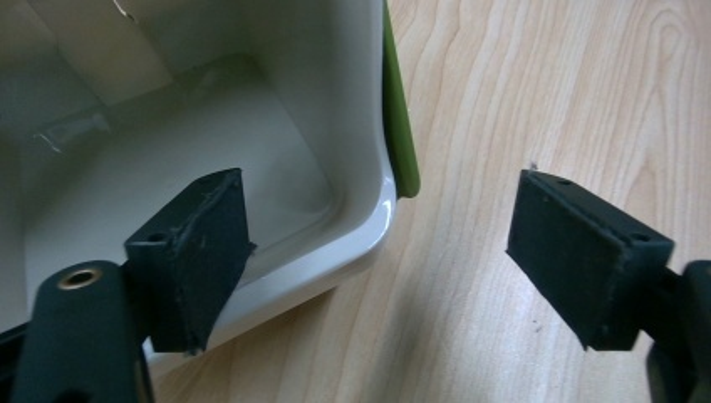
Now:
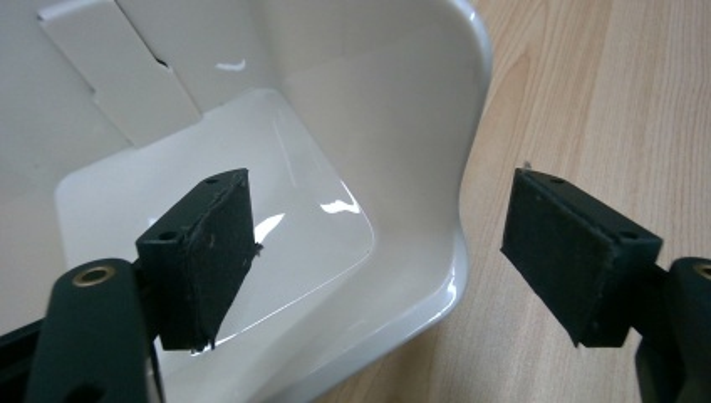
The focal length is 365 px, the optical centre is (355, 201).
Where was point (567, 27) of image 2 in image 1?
[693, 123]
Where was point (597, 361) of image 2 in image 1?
out of view
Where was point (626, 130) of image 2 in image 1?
out of view
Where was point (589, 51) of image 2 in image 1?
out of view
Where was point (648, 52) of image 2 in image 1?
out of view
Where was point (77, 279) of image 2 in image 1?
on the gripper
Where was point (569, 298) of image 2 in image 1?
on the gripper
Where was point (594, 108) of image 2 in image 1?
out of view
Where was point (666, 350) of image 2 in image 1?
on the gripper
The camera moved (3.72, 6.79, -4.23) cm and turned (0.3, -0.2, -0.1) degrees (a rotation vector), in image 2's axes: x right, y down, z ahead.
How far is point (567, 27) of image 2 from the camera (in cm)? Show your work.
Same point in image 1: (693, 123)
Lens distortion: small
With the camera's turn undone = (693, 123) rotated by (-0.3, 0.2, 0.1) degrees = (695, 125)
Parallax in x = 695 − 567 = 128 px
Pixels from centre = 695 − 355 = 340 px
Depth = (focal length × move right − pixels from centre × move ahead) ÷ parallax = (365 × 3.72 − 340 × (-4.23)) ÷ 128 = (1357.8 − (-1438.2)) ÷ 128 = 2796 ÷ 128 = 21.8 cm
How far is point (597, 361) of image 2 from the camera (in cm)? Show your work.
Same point in image 1: out of view, so can't triangulate
Depth ≈ 13.6 cm
